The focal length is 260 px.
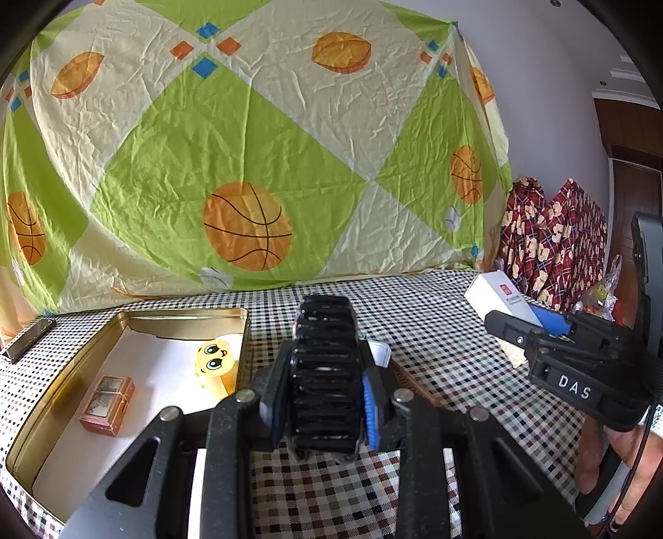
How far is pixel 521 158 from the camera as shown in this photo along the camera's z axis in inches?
24.13

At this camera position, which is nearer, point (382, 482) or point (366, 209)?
point (382, 482)

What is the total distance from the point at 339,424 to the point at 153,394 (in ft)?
0.725

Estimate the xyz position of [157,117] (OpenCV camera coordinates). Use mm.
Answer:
(-278, -276, 287)

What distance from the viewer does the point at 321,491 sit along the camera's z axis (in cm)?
13.1

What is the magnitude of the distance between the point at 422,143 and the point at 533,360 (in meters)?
0.529

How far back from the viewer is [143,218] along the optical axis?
1.119ft

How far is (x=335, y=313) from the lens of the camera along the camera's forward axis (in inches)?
4.19

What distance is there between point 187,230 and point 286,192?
183mm

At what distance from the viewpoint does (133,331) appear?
0.276 meters

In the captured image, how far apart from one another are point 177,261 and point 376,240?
0.388 metres

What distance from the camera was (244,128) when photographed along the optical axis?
352 mm

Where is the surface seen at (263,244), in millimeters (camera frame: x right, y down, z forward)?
(-106, -69, 429)

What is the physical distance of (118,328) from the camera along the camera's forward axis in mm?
255

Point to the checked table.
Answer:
[435, 340]

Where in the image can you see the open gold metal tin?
[62,398]

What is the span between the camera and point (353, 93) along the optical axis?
0.394m

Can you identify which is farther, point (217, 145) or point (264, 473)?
point (217, 145)

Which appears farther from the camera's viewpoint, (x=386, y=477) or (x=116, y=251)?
(x=116, y=251)
